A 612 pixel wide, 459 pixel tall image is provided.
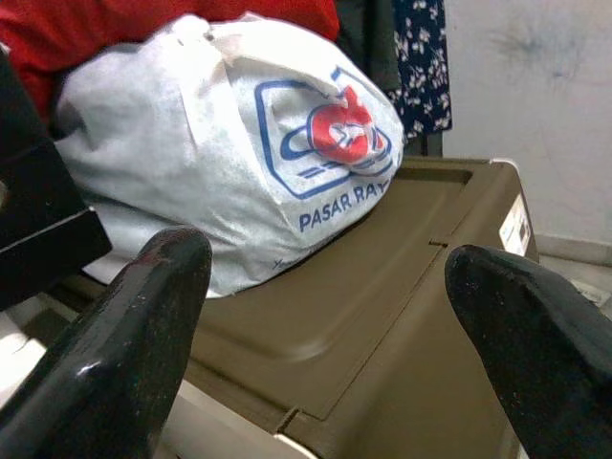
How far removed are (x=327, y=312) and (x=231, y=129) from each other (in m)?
0.135

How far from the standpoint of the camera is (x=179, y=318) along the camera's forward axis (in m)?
0.078

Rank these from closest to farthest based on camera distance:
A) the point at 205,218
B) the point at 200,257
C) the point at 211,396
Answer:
the point at 200,257
the point at 211,396
the point at 205,218

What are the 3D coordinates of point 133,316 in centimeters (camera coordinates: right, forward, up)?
(-2.8, 6.2, -1.4)

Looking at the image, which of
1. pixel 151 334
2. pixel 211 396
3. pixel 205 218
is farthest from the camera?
pixel 205 218

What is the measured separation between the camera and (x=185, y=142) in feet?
0.831

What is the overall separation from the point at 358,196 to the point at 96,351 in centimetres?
28.3

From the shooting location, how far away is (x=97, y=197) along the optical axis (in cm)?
29.2

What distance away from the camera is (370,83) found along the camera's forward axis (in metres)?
0.354

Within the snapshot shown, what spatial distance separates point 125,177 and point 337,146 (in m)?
0.154

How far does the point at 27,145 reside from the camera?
199mm

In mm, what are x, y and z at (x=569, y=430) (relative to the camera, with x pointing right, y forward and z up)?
(42, 62, -32)

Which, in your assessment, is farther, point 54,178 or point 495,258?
point 54,178

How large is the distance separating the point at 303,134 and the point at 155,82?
108 millimetres

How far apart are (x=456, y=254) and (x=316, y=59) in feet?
0.820

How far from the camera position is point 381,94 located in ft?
1.180

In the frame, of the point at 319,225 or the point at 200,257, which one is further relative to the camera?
the point at 319,225

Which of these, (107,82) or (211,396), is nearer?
(211,396)

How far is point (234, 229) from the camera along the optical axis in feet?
0.862

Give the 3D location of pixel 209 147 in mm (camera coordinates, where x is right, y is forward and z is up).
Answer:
(-64, 252, 53)

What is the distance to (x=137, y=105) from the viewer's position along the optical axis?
26.6 cm

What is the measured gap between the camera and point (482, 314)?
8.7cm

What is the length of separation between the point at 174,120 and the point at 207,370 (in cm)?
15.9
